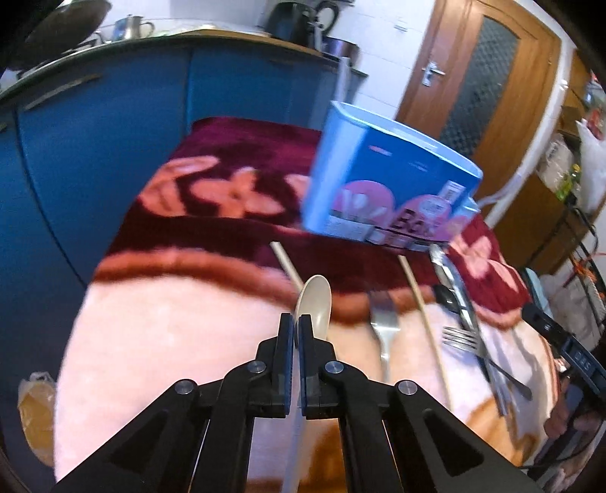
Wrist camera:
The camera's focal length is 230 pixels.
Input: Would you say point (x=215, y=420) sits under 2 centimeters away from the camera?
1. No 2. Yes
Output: 1
